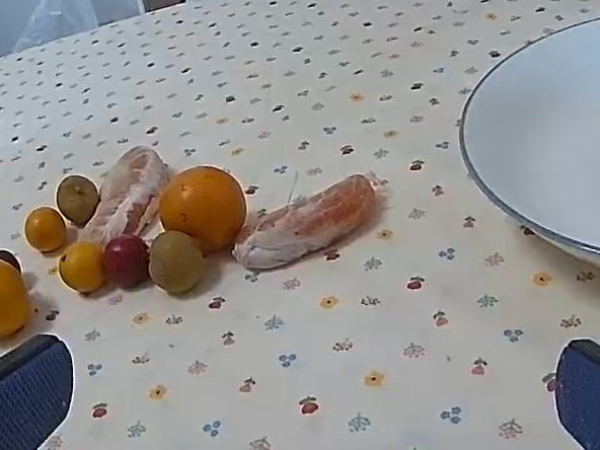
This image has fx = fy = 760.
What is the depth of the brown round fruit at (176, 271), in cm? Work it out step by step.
True span ≈ 2.9 cm
Opposite edges: (176, 232), (176, 294)
Apparent span = 294 − 232 = 62 px
Depth = focal length × true span / apparent span = 760 × 2.9 / 62 = 35.5 cm
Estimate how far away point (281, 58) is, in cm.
55.1
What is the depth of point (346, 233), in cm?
35.6
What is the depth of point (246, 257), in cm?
34.5
